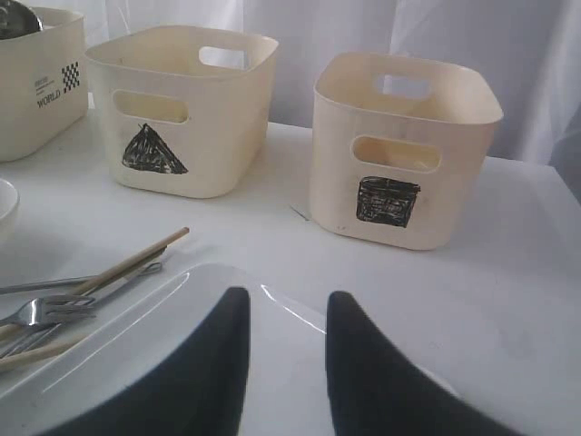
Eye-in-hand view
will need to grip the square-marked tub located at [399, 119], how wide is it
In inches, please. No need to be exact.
6 inches.
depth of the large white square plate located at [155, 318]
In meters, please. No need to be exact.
0.33 meters.
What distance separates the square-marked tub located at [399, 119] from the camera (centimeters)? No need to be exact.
35 centimeters.
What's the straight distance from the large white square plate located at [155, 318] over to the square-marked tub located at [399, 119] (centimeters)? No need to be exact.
24 centimeters.
